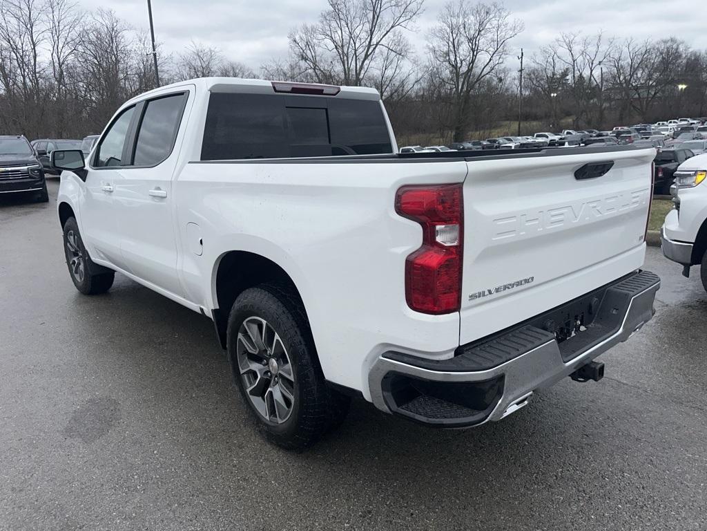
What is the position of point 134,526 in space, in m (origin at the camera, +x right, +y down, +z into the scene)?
(-1.00, 1.20, 2.47)

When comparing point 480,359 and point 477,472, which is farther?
point 477,472

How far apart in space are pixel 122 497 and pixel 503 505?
1862 mm

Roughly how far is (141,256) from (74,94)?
1609 inches

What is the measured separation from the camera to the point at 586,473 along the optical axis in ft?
9.10

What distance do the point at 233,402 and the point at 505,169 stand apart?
2.42 meters

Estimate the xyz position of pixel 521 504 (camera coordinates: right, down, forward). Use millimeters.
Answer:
(800, 1135, 2564)

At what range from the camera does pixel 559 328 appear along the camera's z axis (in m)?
2.70

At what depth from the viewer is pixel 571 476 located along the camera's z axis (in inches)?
109

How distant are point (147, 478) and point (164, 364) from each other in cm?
156

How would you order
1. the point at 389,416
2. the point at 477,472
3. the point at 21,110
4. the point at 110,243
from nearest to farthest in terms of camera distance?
1. the point at 477,472
2. the point at 389,416
3. the point at 110,243
4. the point at 21,110

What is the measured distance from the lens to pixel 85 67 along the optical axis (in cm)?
3812

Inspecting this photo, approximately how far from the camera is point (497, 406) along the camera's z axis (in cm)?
217

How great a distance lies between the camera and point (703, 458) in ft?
9.39

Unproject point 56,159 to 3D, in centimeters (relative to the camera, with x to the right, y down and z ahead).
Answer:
(-299, -107, 543)

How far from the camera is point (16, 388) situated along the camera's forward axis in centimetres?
388

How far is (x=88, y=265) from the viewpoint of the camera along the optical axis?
5789mm

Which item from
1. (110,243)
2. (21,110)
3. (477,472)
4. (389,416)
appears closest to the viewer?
(477,472)

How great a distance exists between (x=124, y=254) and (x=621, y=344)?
4158 millimetres

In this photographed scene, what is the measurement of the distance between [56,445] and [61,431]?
17 centimetres

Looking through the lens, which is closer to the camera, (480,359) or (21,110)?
(480,359)

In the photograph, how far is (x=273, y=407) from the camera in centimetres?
302

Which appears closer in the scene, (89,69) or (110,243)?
(110,243)
